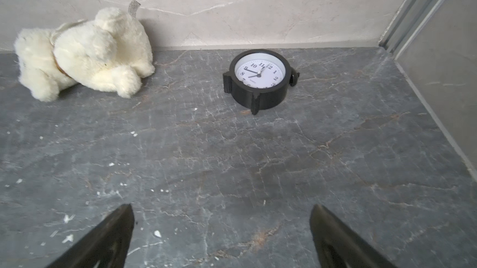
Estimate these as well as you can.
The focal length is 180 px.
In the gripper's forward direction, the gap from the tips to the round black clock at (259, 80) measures 22.1 centimetres.
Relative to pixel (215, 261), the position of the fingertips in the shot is higher.
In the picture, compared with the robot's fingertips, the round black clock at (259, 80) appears higher.
